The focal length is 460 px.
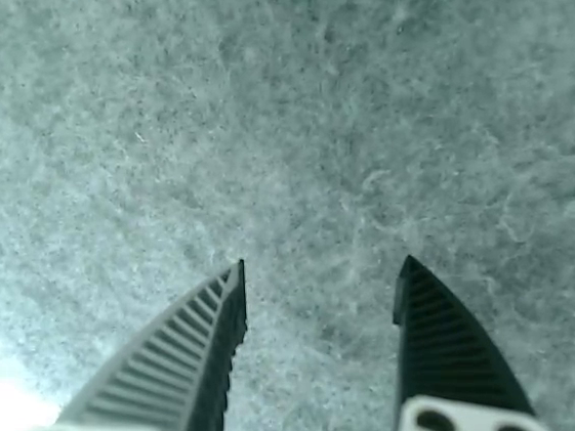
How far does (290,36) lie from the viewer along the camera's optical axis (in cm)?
15.2

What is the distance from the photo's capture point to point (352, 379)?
191 mm

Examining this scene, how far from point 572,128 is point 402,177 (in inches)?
2.36

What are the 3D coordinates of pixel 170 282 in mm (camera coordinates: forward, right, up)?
(178, -45, -26)

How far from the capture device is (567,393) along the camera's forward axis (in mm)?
193

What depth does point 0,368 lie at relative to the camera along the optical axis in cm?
19.1

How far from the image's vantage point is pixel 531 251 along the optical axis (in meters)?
0.17

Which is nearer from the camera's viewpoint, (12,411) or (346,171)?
(346,171)

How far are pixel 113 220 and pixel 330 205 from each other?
0.08m

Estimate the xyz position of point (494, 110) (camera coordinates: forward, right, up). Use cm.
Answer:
(15.9, 7.1, 3.6)

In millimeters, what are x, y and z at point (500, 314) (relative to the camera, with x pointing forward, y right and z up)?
(182, 84, -39)

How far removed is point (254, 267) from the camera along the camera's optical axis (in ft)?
0.58

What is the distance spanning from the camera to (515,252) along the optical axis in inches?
6.85

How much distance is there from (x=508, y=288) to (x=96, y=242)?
0.16 meters

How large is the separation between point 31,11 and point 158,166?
0.06 m

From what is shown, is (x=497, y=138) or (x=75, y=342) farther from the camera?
(x=75, y=342)

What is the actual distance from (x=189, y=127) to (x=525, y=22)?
116 mm

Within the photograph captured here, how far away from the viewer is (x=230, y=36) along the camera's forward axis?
0.15 m

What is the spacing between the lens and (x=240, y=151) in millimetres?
163

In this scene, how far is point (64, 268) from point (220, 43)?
102mm
